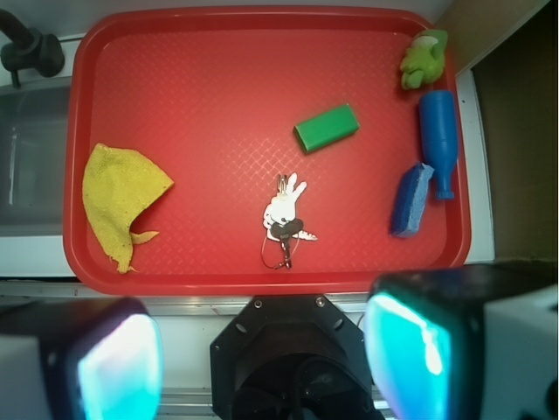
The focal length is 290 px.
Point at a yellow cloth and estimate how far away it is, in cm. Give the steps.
Pixel: (118, 197)
Edge pixels: (105, 253), (136, 152)
Size in pixels = sqrt((136 - 105)^2 + (253 - 152)^2) = 106 px
Real size ≈ 11.6 cm
Depth = focal length * real size / size in pixels = 290 * 11.6 / 106 = 31.7 cm
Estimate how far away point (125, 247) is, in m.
0.304
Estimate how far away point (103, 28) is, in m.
0.319
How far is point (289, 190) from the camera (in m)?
0.316
